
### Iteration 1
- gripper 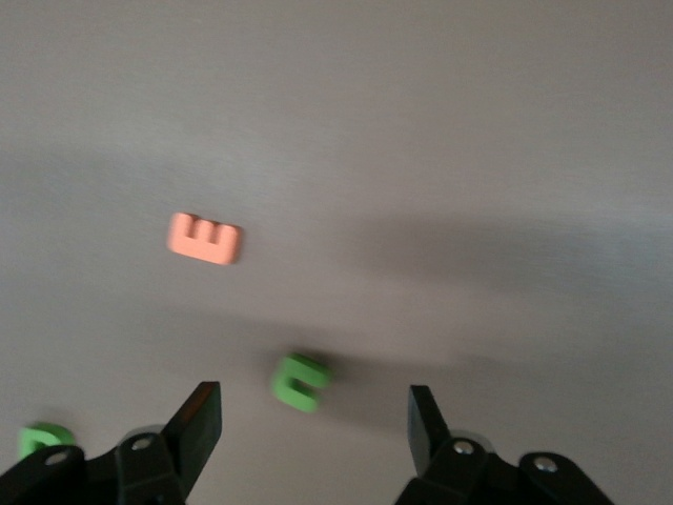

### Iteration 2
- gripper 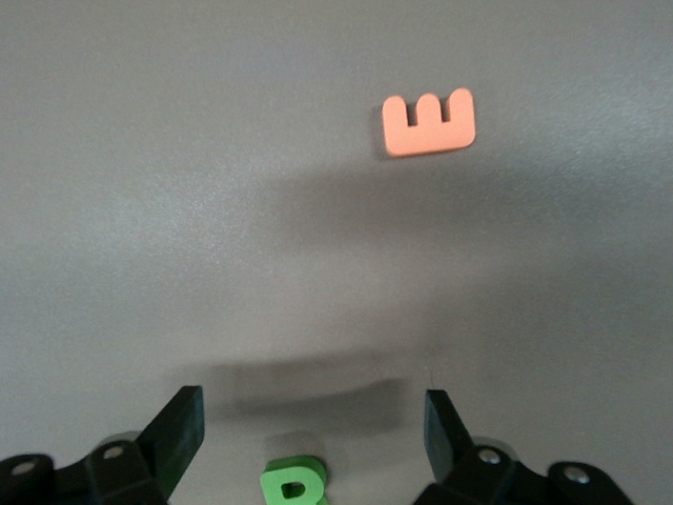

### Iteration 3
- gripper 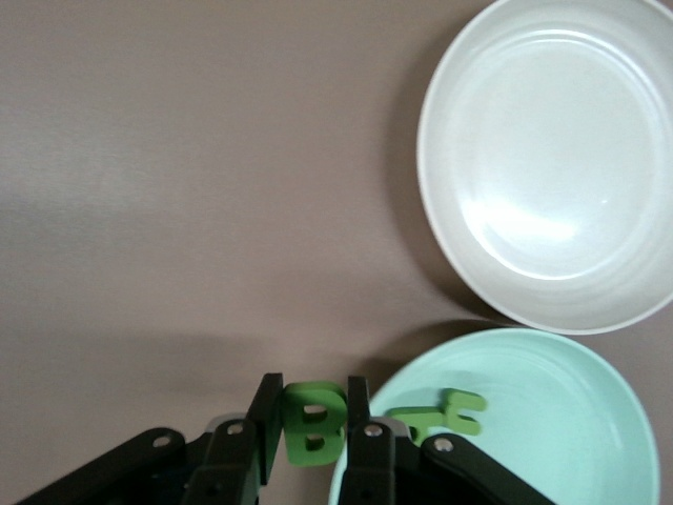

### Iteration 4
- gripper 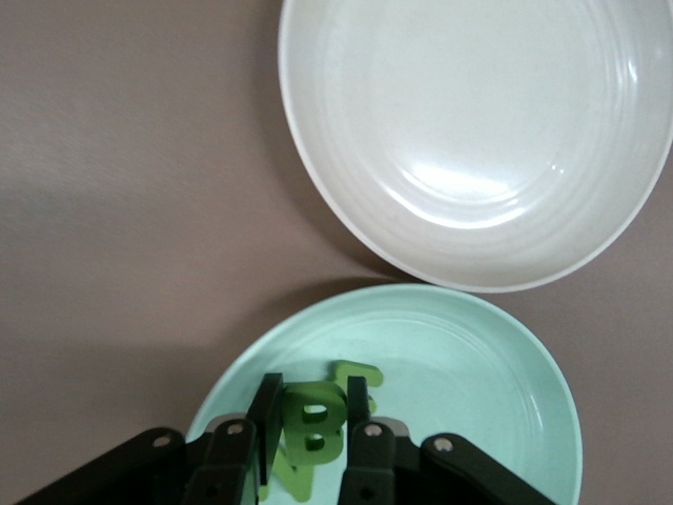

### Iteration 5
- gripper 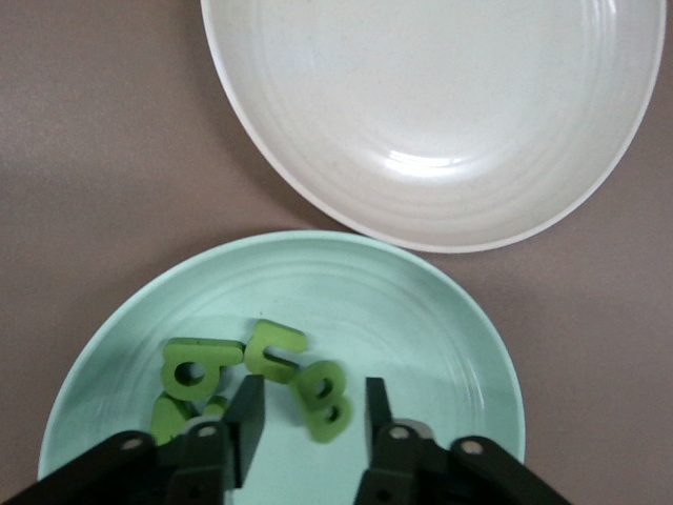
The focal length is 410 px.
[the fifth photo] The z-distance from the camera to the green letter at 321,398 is 0.155 m.
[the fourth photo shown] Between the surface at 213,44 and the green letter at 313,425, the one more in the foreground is the green letter at 313,425.
